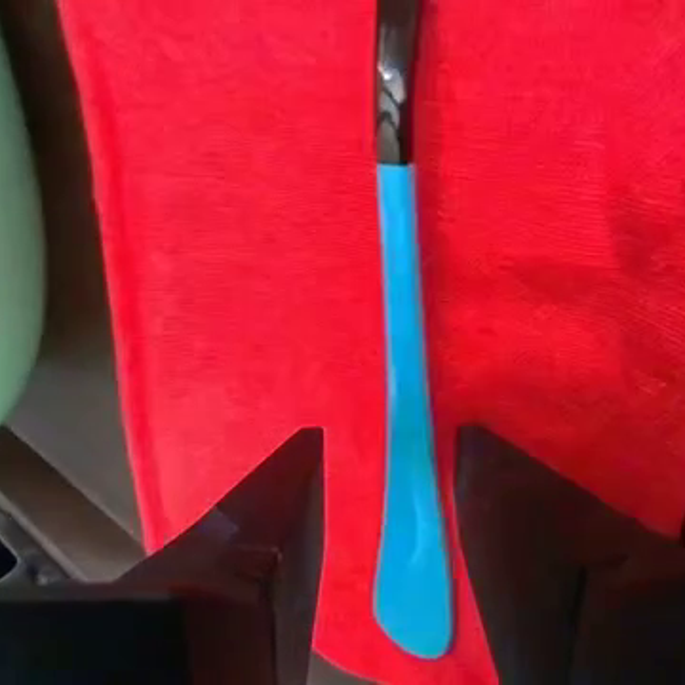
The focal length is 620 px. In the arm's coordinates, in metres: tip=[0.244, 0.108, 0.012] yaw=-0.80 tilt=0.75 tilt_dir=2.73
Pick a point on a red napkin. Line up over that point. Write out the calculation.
Red napkin: at (626, 117)
Where the gripper would land: (406, 429)
Offset right in the picture ≈ 0.021 m
Offset up in the picture ≈ 0.058 m
Picture right, in the arm's axes = (cos(yaw), sin(yaw)) = (cos(-0.80), sin(-0.80)) = (0.697, -0.717)
Picture up, in the arm's axes = (-sin(yaw), cos(yaw)) = (0.717, 0.697)
Move = offset right × picture right + offset up × picture up = 0.021 × (0.697, -0.717) + 0.058 × (0.717, 0.697) = (0.056, 0.025) m
New position = tip + move = (0.244, 0.108) + (0.056, 0.025) = (0.300, 0.133) m
Distance to move = √(0.056² + 0.025²) = 0.061 m
Lined up before moving (within 0.02 m)? 0.061 ≥ 0.02, so no
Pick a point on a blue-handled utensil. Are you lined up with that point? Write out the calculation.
Blue-handled utensil: at (411, 571)
Where the gripper would land: (406, 429)
Offset right in the picture ≈ 0.007 m
Offset up in the picture ≈ -0.036 m
Picture right, in the arm's axes = (cos(yaw), sin(yaw)) = (cos(-0.80), sin(-0.80)) = (0.697, -0.717)
Picture up, in the arm's axes = (-sin(yaw), cos(yaw)) = (0.717, 0.697)
Move = offset right × picture right + offset up × picture up = 0.007 × (0.697, -0.717) + (-0.036) × (0.717, 0.697) = (-0.021, -0.030) m
New position = tip + move = (0.244, 0.108) + (-0.021, -0.030) = (0.223, 0.078) m
Distance to move = √((-0.021)² + (-0.030)²) = 0.037 m
Lined up (within 0.02 m)? 0.037 ≥ 0.02, so no
